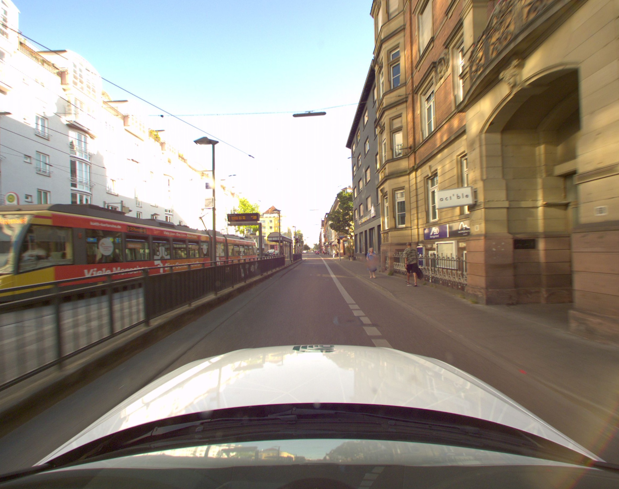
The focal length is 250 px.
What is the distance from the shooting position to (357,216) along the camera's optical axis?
104 feet

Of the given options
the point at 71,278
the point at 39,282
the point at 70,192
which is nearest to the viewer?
the point at 39,282

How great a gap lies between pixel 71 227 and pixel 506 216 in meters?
13.4

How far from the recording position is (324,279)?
13879 millimetres

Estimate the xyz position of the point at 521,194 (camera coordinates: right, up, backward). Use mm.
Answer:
(5725, 1318, -6850)

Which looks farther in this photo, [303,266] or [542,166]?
[303,266]

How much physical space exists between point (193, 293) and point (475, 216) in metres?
7.64

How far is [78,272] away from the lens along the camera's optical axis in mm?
8687

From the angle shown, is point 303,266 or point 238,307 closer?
point 238,307

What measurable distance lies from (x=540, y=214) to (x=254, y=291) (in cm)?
921

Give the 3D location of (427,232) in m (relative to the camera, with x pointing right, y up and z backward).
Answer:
(5.58, 0.56, -11.96)

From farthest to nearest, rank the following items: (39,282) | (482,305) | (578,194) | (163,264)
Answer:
(163,264), (39,282), (482,305), (578,194)

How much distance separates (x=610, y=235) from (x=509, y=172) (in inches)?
144

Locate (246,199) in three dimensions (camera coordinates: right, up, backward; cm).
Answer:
(-1435, 1007, -5819)

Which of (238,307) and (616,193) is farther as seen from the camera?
(238,307)

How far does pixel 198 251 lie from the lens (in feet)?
57.8

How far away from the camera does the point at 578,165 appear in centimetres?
435

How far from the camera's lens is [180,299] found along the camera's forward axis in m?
5.02

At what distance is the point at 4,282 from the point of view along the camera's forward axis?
23.6ft

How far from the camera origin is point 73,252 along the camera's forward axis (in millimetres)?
8739

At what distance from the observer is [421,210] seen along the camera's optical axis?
499 inches

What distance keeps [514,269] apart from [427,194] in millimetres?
6254

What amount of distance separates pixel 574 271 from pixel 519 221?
2.92 meters
